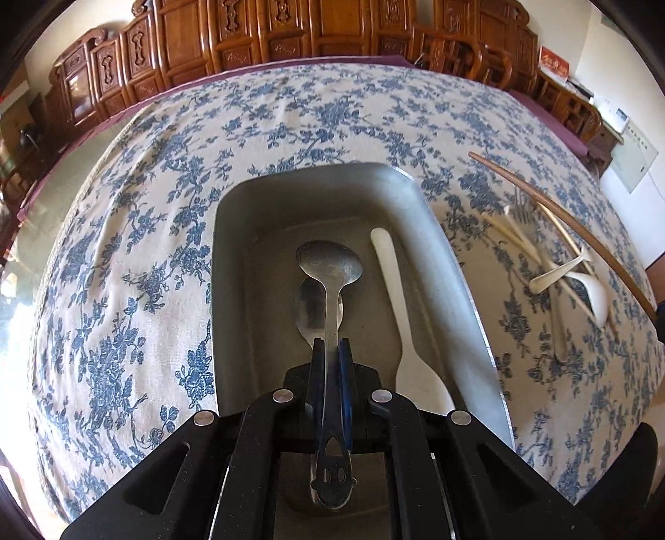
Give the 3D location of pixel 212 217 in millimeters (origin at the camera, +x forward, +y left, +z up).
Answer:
(202, 105, 58)

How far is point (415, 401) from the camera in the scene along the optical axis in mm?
127

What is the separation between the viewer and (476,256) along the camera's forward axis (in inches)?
7.30

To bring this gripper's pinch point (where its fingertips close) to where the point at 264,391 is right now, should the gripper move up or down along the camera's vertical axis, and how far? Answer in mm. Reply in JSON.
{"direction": "down", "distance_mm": 30}

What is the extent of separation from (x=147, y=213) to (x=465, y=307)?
0.288 m

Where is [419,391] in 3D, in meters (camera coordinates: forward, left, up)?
(0.130, -0.049, -0.061)

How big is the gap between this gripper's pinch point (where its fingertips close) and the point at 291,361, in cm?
3.3

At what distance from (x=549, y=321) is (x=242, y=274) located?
0.815 feet

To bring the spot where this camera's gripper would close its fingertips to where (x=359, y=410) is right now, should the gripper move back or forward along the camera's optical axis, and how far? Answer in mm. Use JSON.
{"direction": "back", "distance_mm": 54}

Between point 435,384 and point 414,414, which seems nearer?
point 414,414

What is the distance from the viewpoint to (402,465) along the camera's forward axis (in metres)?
0.050

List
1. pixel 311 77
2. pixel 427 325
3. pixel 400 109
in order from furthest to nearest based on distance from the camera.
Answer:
pixel 311 77 > pixel 400 109 > pixel 427 325

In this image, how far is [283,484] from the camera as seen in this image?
11.2cm

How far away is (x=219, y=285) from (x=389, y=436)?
102 mm

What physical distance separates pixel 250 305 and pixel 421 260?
11.5 cm

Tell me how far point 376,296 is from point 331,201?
0.241ft

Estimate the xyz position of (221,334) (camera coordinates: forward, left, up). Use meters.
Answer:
(0.109, 0.051, -0.024)

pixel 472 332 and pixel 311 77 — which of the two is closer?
pixel 472 332

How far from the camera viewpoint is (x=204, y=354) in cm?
14.9

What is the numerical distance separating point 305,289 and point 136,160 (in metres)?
0.343

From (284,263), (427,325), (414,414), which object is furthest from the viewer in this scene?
(284,263)

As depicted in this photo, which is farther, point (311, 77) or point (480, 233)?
point (311, 77)

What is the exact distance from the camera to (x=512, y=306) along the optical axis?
6.49 inches

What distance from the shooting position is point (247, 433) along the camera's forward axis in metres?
0.061

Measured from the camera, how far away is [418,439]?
0.193 ft

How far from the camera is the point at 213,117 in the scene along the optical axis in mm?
297

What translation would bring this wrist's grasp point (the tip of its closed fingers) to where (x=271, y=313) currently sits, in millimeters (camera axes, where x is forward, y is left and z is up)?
(31, 39, 15)
